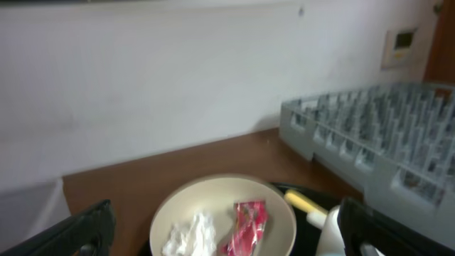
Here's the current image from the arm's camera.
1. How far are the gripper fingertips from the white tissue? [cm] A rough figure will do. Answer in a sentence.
The white tissue is 24cm away.
